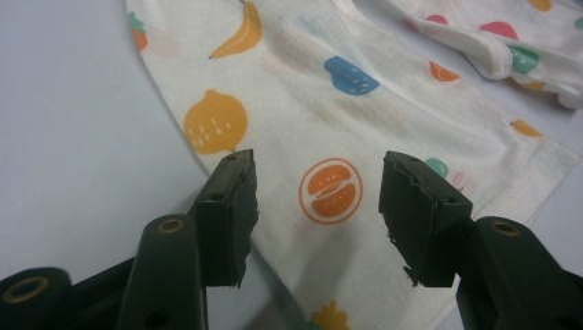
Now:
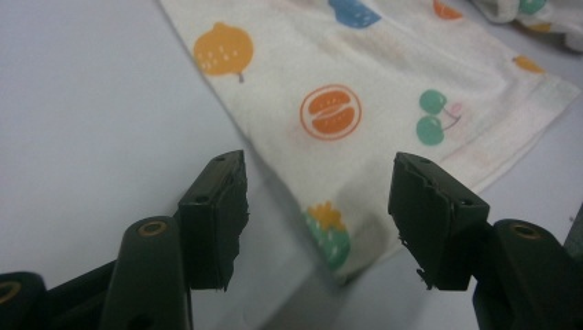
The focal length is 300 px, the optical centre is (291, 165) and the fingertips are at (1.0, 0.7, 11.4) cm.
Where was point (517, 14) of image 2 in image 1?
[511, 72]
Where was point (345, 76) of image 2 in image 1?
[344, 147]
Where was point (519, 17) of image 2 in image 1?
[512, 75]
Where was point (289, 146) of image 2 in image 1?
[288, 234]
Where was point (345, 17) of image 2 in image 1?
[343, 82]
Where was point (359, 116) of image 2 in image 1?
[360, 193]
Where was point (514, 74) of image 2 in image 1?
[513, 139]
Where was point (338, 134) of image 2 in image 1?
[340, 216]
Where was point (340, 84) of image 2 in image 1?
[339, 157]
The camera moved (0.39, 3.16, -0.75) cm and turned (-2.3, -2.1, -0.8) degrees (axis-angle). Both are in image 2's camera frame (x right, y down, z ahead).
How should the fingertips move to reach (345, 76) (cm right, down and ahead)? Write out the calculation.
Same point in image 1: (344, 147)
Lens distortion: small
With the camera's turn undone = (344, 147) rotated by (2.3, 2.1, 0.8) degrees = (356, 136)
Parallax in y = 136 - 76 = 60 px
Pixels from centre = 136 - 165 = -29 px
Depth = (focal length · move down - pixels from centre · move ahead) / parallax = (300 · 3.16 - (-29) · (-0.75)) / 60 = (948 - 21.75) / 60 = 926.25 / 60 = 15.4 cm
Right of the camera = (x - centre x) · depth / focal length = (345 - 291) · 15.4 / 300 = 2.8 cm
Down from the camera = (y - centre y) · depth / focal length = (76 - 165) · 15.4 / 300 = -4.6 cm
From the fingertips = (right, down, depth) - fingertips = (2.8, -4.6, 15.4) - (1.0, 0.7, 11.4) = (1.8, -5.3, 4.0) cm
Is that point where the fingertips would close? no
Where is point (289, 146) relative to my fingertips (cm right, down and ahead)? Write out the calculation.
Same point in image 1: (288, 234)
Lens distortion: small
With the camera's turn undone = (288, 234) rotated by (2.3, 2.1, 0.8) degrees = (298, 221)
Parallax in y = 221 - 146 = 75 px
Pixels from centre = 221 - 165 = 56 px
Depth = (focal length · move down - pixels from centre · move ahead) / parallax = (300 · 3.16 - 56 · (-0.75)) / 75 = (948 - (-42)) / 75 = 990 / 75 = 13.2 cm
Right of the camera = (x - centre x) · depth / focal length = (289 - 291) · 13.2 / 300 = -0.1 cm
Down from the camera = (y - centre y) · depth / focal length = (146 - 165) · 13.2 / 300 = -0.8 cm
From the fingertips = (right, down, depth) - fingertips = (-0.1, -0.8, 13.2) - (1.0, 0.7, 11.4) = (-1.1, -1.5, 1.8) cm
Is that point where the fingertips would close? no
